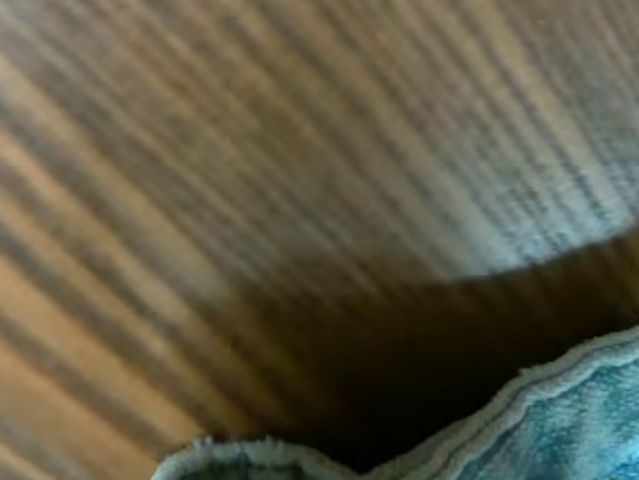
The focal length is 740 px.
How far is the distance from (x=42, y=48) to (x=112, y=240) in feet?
0.063

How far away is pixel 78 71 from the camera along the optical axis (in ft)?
0.224

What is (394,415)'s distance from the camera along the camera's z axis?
0.296 ft

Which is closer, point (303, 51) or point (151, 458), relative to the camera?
point (303, 51)

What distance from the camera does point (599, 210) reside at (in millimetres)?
80

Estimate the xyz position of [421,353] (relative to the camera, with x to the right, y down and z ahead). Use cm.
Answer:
(1.2, 1.4, 8.6)

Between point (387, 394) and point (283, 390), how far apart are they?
13 millimetres

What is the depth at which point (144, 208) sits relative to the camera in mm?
75

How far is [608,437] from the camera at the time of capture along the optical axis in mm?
84

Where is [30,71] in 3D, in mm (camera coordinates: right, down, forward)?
(-25, -15, 68)

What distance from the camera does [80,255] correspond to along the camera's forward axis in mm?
77

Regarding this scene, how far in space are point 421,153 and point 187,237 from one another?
25 mm

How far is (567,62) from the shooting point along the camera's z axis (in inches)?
2.83

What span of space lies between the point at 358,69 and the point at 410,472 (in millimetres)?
45

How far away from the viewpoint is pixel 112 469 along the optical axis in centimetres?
9.0

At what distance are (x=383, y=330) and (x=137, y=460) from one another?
0.111 feet

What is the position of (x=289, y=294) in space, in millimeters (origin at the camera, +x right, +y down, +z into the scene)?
(-3, 6, 81)

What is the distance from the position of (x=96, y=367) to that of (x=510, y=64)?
0.178 feet

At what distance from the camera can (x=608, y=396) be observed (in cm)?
8.2
